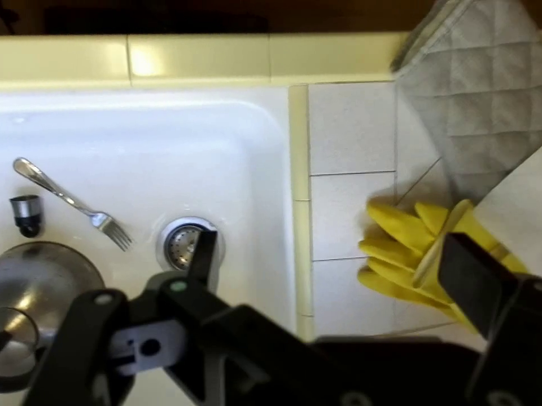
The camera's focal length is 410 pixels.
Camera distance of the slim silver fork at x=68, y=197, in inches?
24.5 inches.
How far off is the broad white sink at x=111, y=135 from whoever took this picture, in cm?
60.6 centimetres.
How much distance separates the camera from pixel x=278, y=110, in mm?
448 millimetres.
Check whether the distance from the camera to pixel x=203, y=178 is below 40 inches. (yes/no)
Yes.
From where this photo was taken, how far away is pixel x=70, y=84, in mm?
417 millimetres.
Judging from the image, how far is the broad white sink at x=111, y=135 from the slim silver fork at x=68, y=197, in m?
0.119 metres.
